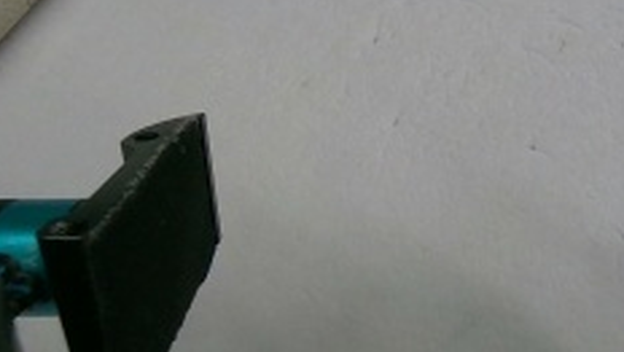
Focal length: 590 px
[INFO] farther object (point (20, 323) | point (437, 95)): Point (437, 95).
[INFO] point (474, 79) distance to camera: 167 mm.
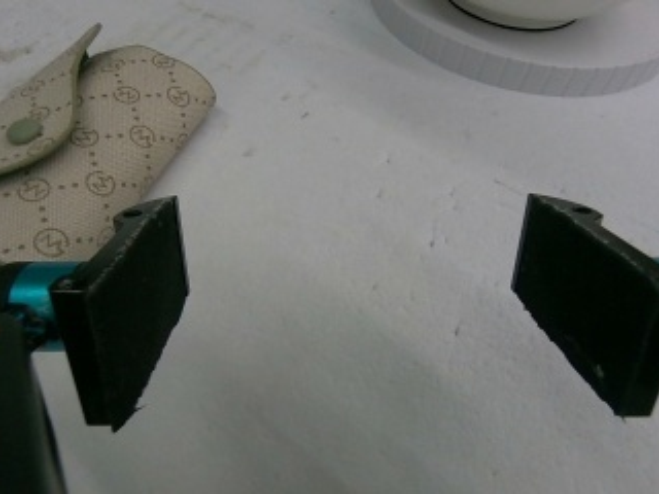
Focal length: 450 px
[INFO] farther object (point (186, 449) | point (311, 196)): Point (311, 196).
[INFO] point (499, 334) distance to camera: 141 mm.
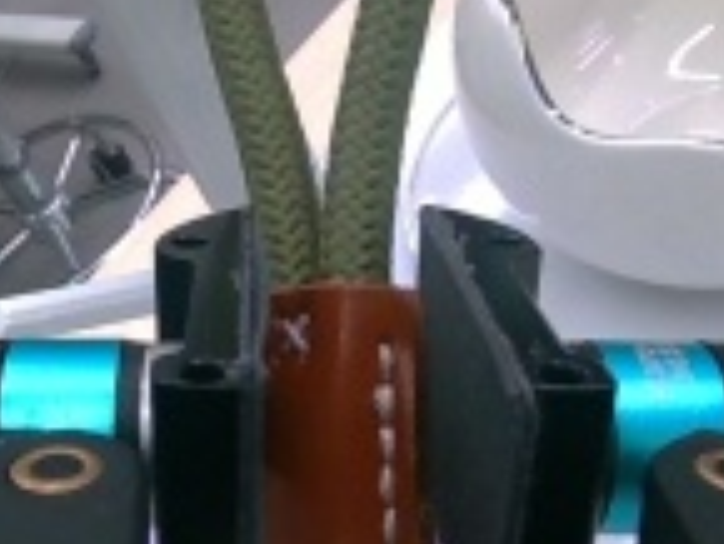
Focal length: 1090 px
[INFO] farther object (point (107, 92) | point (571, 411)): Point (107, 92).
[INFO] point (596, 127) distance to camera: 319 mm.
